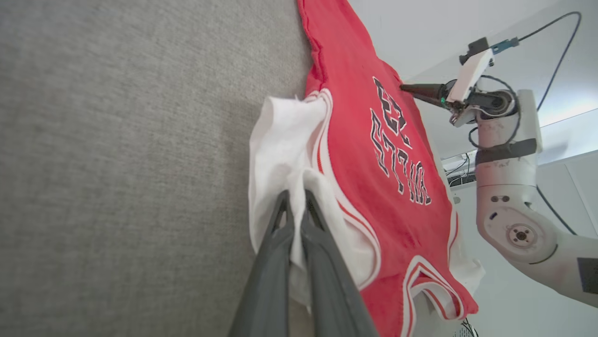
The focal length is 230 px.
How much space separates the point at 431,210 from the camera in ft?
0.963

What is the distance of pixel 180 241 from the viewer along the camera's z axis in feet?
0.274

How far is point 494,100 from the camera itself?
1.014ft

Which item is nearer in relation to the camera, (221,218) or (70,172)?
(70,172)

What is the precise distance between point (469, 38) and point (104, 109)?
0.771 meters

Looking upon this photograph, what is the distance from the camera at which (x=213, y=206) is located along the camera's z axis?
94 mm

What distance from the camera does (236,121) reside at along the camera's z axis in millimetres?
110

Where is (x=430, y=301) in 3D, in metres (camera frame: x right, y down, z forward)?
(0.147, 0.154, 0.250)

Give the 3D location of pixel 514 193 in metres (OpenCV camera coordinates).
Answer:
(0.297, 0.041, 0.305)

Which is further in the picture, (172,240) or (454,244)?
(454,244)

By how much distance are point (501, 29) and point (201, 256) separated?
81.9cm

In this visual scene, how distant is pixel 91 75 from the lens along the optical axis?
0.245ft

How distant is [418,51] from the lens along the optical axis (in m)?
0.591

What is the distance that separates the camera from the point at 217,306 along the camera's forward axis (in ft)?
0.290

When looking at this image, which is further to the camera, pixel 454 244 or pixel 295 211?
pixel 454 244

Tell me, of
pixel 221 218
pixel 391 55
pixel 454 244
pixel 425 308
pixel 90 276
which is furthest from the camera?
pixel 391 55

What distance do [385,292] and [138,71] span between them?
0.192m

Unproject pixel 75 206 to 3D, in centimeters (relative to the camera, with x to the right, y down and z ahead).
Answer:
(-6.7, 1.3, 6.6)

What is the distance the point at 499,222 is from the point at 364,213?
289 mm

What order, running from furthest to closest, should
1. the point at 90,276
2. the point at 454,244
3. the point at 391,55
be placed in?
the point at 391,55, the point at 454,244, the point at 90,276

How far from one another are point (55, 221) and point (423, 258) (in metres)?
0.270

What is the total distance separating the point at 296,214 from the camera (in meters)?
0.081
